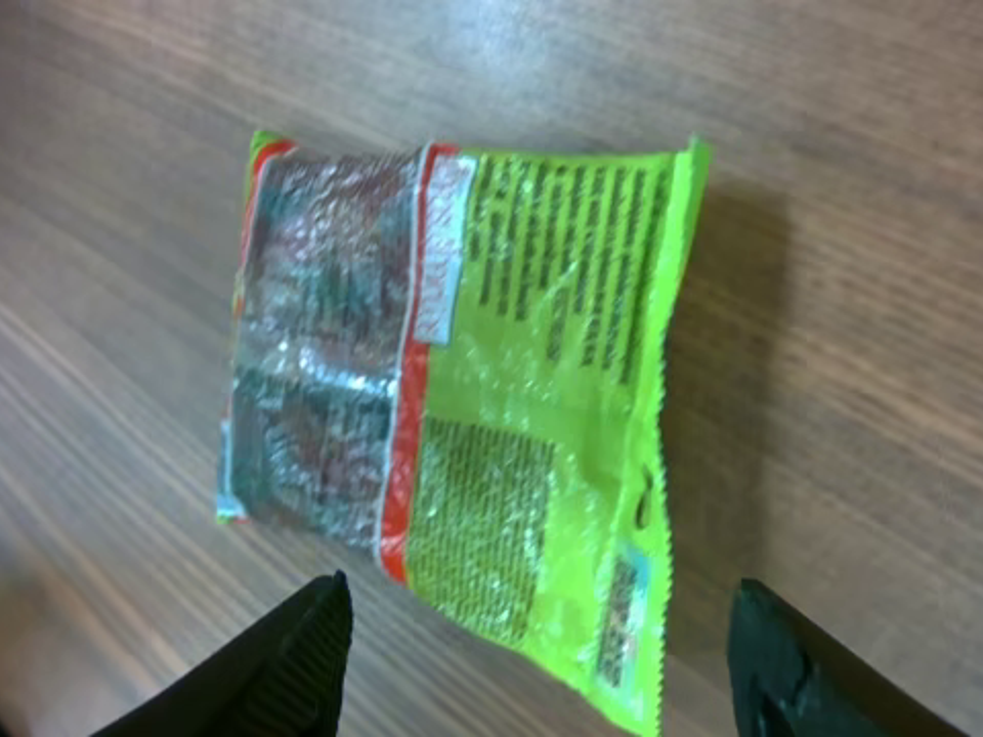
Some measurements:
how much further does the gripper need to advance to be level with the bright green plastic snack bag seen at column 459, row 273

Approx. 95 millimetres.

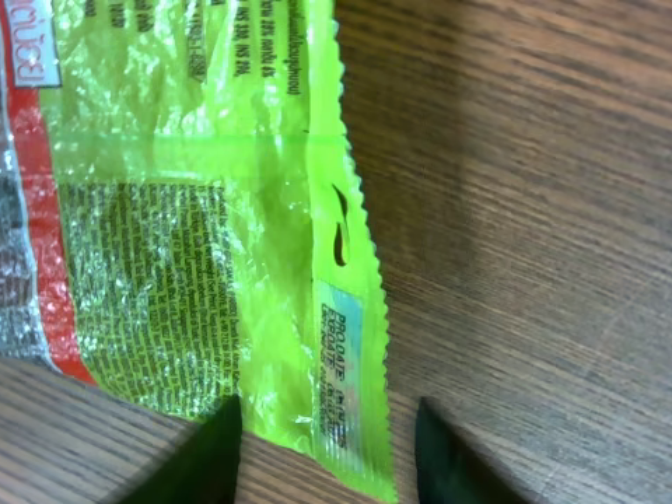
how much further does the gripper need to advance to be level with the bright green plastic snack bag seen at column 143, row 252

Approx. 18 millimetres.

